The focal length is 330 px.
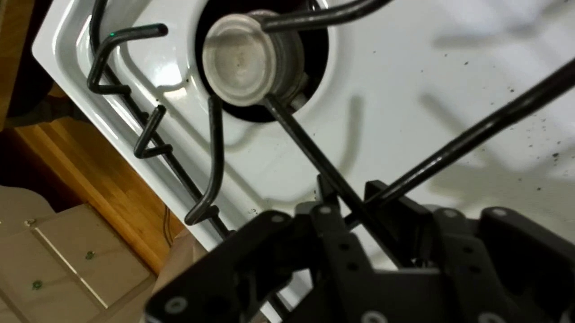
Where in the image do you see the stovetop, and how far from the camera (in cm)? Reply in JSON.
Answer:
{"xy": [395, 116], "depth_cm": 21.8}

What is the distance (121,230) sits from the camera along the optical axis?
166.8cm

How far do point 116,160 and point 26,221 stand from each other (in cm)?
43.4

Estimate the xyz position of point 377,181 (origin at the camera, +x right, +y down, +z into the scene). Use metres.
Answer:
(0.043, 0.009, 0.162)

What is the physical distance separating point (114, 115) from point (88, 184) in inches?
65.32

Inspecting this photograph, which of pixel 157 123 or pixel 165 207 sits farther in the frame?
pixel 165 207

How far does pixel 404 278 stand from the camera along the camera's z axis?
0.094m

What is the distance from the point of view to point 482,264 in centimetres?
8.8

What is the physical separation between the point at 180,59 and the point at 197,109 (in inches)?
1.58

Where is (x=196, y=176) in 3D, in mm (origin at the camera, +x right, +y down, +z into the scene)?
(-77, 12, 270)

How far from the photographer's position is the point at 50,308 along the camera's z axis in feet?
4.116

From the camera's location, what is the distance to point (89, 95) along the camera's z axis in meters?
0.267

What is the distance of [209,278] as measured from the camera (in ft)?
0.295

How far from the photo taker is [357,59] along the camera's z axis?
21.8cm

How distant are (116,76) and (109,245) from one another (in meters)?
1.582

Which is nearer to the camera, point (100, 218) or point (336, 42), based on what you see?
point (336, 42)

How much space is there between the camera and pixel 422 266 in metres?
0.097

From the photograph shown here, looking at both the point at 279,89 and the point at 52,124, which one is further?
the point at 52,124

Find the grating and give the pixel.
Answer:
(315, 152)
